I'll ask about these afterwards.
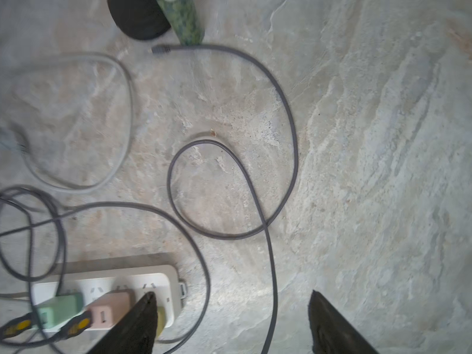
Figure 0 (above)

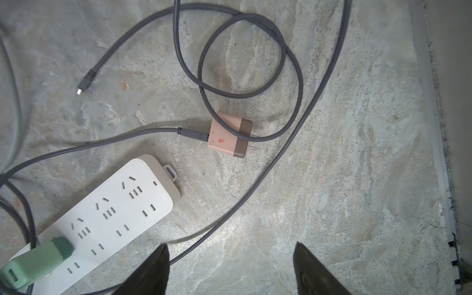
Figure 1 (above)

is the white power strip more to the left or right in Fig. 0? left
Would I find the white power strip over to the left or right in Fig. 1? left
